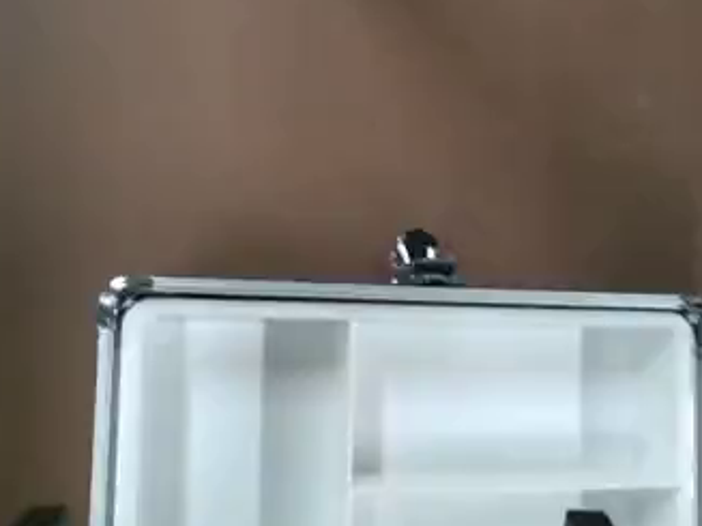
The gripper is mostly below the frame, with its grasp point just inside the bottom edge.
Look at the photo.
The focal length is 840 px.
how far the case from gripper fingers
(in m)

about 0.191 meters

